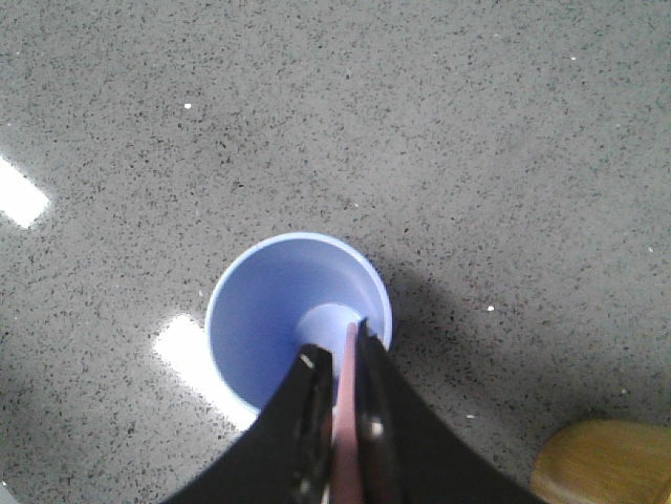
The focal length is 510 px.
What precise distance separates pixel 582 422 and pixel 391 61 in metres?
0.26

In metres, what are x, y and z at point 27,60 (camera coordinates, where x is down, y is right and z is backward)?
(-0.139, -0.236, -0.404)

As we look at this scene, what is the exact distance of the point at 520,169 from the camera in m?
0.33

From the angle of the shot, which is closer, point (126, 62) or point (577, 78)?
point (577, 78)

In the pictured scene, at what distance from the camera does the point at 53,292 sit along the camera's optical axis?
1.140ft

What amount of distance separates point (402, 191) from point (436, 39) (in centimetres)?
11.6

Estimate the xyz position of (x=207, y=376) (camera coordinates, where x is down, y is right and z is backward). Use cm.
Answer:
(8.4, -7.7, -31.9)

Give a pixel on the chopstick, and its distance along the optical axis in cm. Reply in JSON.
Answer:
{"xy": [346, 394], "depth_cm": 10.4}

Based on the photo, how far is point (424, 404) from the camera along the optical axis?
86 millimetres

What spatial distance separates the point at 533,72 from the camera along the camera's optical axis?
348 millimetres

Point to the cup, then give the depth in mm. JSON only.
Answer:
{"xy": [273, 316], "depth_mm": 277}

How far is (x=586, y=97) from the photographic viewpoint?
338 mm

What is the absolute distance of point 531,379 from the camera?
11.63 inches

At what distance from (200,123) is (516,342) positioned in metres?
0.26

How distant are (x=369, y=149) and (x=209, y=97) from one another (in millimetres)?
125

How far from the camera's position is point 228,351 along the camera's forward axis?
0.740ft

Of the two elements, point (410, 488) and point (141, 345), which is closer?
point (410, 488)

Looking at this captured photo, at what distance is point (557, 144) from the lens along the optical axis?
1.089ft
